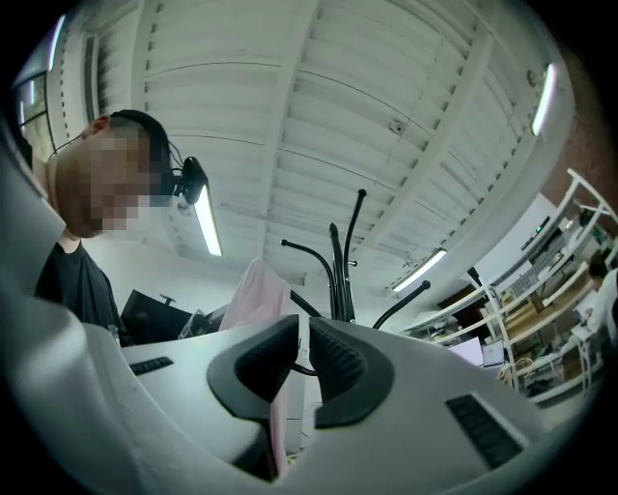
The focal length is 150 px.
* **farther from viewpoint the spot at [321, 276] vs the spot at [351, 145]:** spot at [321, 276]
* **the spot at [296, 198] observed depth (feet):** 5.4
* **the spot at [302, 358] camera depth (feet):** 4.8
